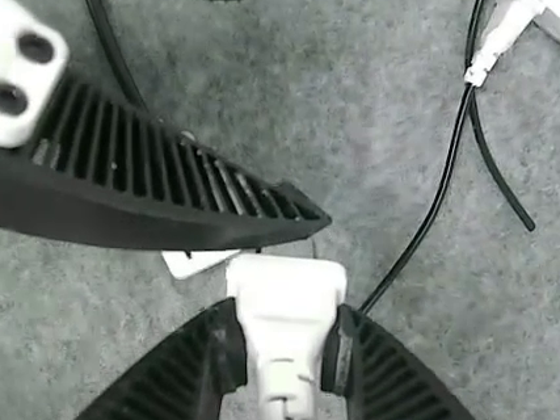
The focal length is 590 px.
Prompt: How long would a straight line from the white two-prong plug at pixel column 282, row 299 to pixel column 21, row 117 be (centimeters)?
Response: around 5.7 centimeters

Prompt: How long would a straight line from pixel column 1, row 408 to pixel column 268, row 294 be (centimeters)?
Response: around 17.8 centimeters

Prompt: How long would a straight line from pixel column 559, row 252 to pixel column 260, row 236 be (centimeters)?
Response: around 21.0 centimeters

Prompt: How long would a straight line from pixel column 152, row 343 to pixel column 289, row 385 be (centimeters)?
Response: around 15.1 centimeters

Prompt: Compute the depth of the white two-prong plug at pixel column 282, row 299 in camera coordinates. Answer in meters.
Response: around 0.120 meters

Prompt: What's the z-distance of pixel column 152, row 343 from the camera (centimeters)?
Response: around 25.0 centimeters

